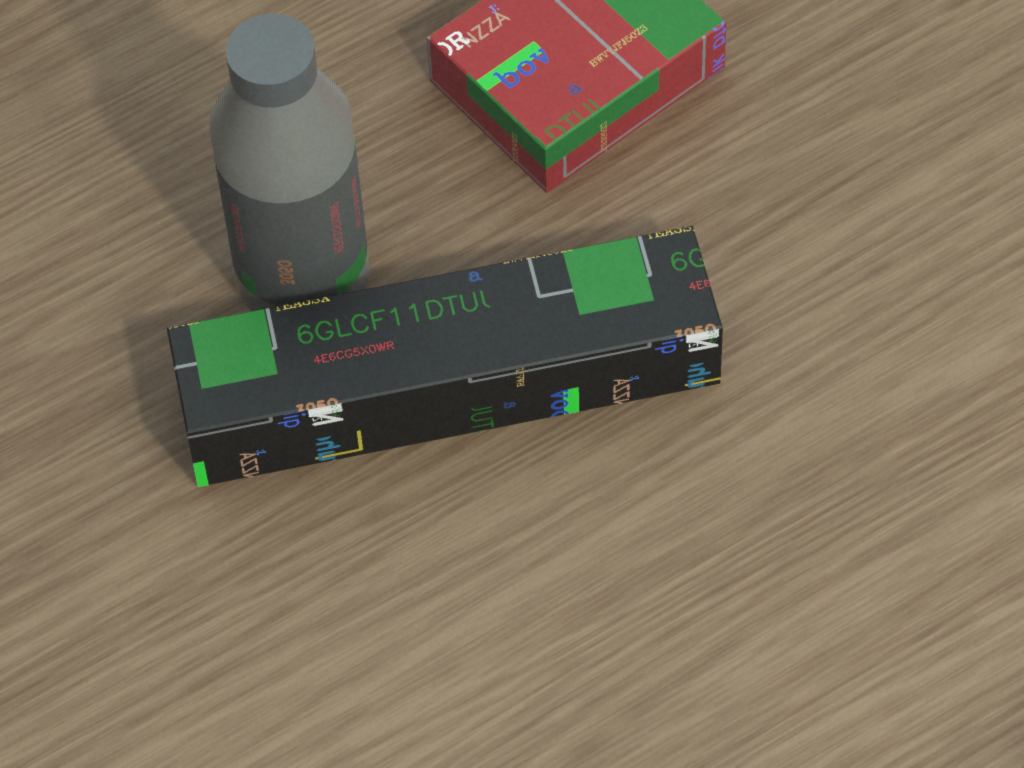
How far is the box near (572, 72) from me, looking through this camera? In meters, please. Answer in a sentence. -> In camera coordinates, the box near (572, 72) has a depth of 1.29m.
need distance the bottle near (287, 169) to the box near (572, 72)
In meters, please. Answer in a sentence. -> The straight-line distance between the bottle near (287, 169) and the box near (572, 72) is 0.15m.
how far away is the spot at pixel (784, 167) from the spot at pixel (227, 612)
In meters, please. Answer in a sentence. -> In the real scene, the spot at pixel (227, 612) and the spot at pixel (784, 167) are separated by 0.27m, point to point.
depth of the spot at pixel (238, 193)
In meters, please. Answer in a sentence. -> The range from the camera to the spot at pixel (238, 193) is 1.20m.
